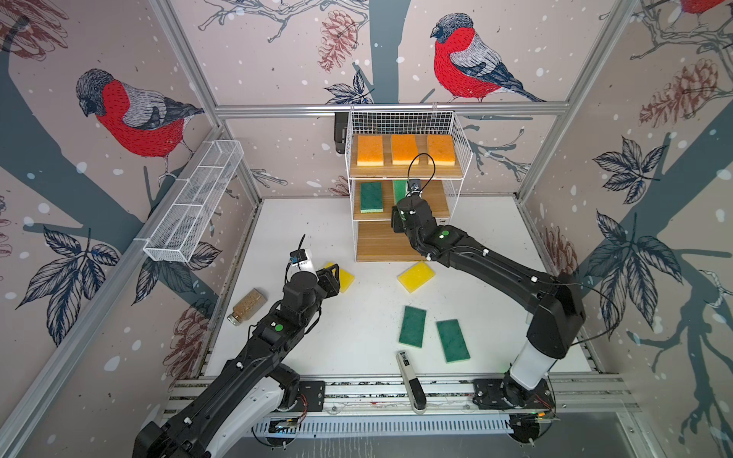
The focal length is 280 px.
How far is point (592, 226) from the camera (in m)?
0.83
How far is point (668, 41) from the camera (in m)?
0.62
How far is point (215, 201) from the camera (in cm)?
80.0
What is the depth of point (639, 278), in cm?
69.9
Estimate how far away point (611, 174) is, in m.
0.77
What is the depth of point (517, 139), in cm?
106.2
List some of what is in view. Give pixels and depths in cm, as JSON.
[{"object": "white black handheld scanner", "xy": [417, 399], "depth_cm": 69.2}, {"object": "glass spice jar", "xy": [252, 302], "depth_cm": 87.8}]
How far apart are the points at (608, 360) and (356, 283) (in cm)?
79.2
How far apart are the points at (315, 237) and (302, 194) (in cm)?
27.2
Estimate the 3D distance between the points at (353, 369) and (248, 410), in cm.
31.3
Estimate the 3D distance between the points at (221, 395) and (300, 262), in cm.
30.1
